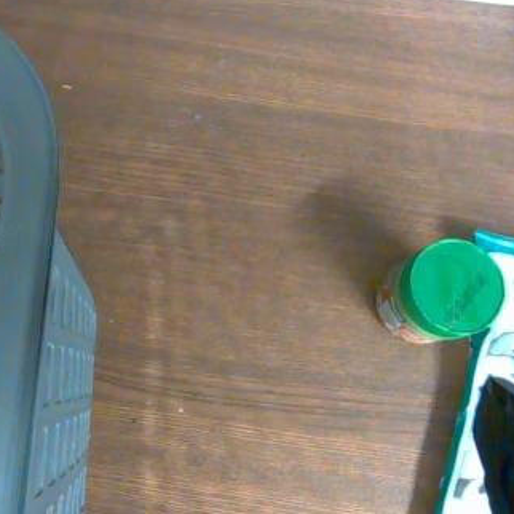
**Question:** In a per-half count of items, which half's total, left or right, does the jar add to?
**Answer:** Right.

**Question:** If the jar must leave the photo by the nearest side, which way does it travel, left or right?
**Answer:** Right.

